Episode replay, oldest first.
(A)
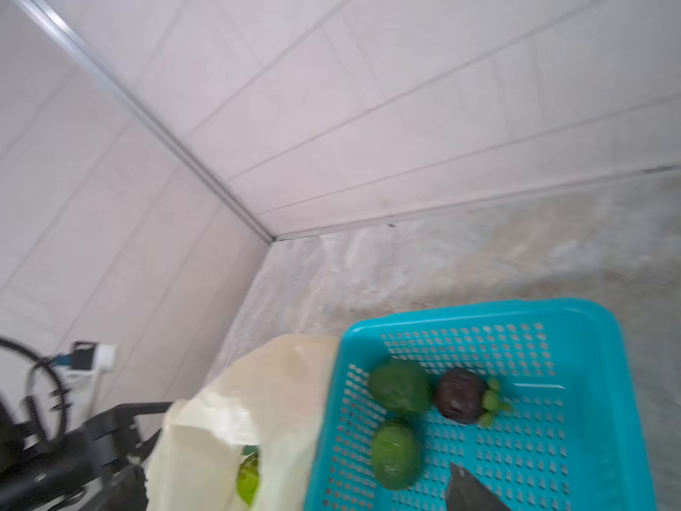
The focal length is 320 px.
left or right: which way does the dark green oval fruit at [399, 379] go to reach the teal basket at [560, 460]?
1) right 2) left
1

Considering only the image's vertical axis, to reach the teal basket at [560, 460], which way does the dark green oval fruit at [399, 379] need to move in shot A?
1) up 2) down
2

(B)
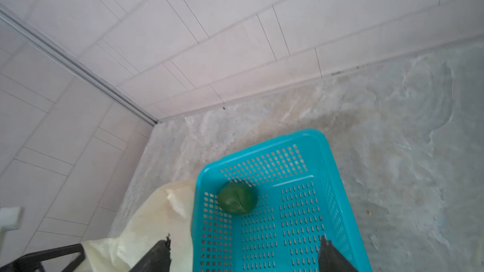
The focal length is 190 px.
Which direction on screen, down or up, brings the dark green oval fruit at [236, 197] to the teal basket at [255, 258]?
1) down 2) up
1

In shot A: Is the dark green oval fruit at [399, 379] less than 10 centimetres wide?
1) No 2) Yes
2

